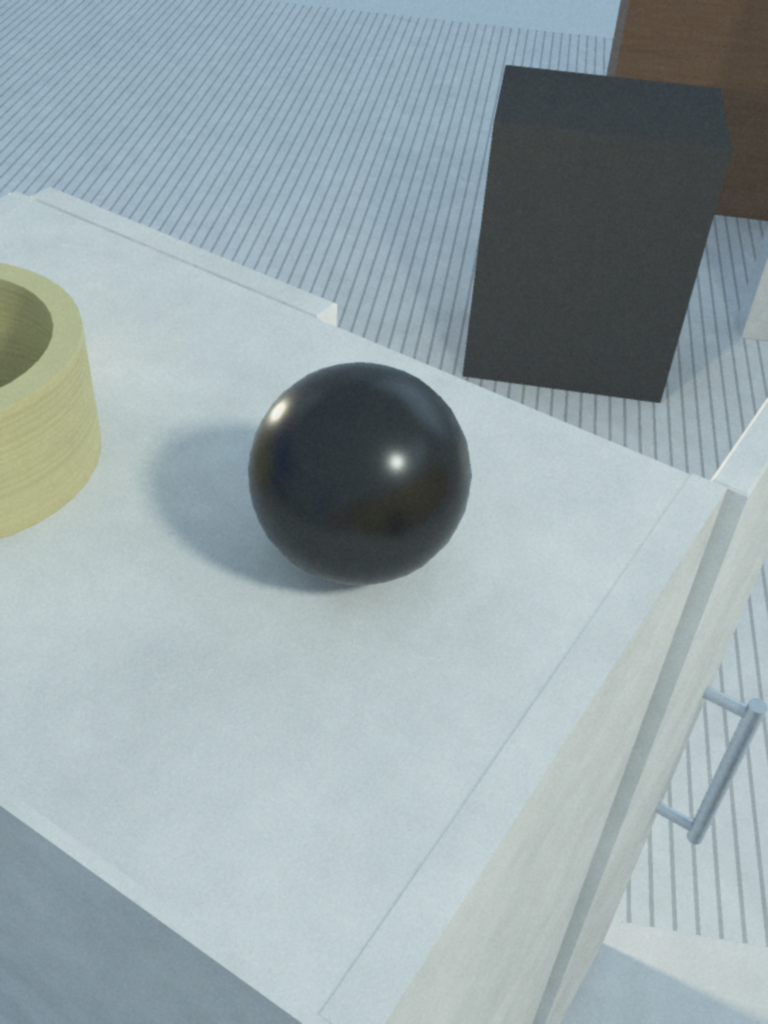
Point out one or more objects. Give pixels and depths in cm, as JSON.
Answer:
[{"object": "ball", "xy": [359, 473], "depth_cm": 28.8}]

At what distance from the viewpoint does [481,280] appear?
7.976 ft

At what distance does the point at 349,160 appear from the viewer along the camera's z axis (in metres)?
3.448

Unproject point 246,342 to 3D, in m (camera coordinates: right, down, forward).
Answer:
(-0.055, -0.067, 0.426)

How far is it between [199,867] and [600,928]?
0.594m

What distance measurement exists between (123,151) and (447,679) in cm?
343.4

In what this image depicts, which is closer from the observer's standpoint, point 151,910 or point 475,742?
point 151,910

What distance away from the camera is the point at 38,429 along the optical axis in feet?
1.073

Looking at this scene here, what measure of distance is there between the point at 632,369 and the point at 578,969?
194.0 cm

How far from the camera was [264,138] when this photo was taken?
353.4cm

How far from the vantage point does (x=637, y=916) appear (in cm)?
163.3

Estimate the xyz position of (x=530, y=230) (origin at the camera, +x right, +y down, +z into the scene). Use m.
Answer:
(0.319, -0.612, 2.329)

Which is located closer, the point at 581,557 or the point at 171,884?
the point at 171,884

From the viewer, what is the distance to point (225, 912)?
255 millimetres

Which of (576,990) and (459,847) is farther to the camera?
(576,990)

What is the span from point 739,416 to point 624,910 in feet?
4.386

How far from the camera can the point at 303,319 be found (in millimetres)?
440

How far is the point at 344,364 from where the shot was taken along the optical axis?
31.1cm
